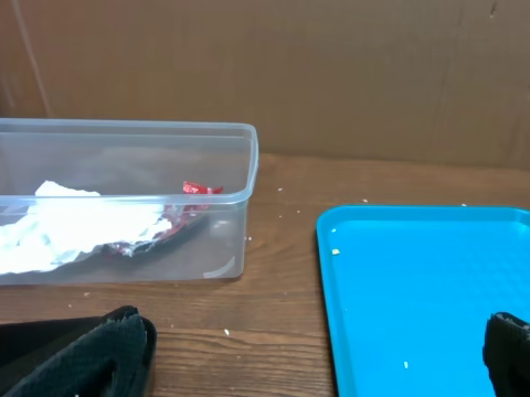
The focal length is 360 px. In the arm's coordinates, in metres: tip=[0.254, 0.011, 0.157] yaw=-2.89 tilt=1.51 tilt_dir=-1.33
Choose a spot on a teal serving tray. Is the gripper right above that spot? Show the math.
Teal serving tray: at (458, 288)
Where the gripper would land: below the image
Gap right in the image ≈ 0.154 m
Gap up in the image ≈ 0.197 m
Image right, in the arm's axes = (cos(yaw), sin(yaw)) = (cos(-2.89), sin(-2.89)) = (-0.969, -0.249)
Image up, in the arm's axes = (-sin(yaw), cos(yaw)) = (0.249, -0.969)
Move = gap right * image right + gap up * image up = 0.154 * (-0.969, -0.249) + 0.197 * (0.249, -0.969) = (-0.100, -0.229) m
New position = tip + move = (0.254, 0.011) + (-0.100, -0.229) = (0.154, -0.218) m
Length of the move = sqrt((-0.100)^2 + (-0.229)^2) = 0.250 m
Lined up (within 0.02 m)? 0.250 >= 0.02, so no
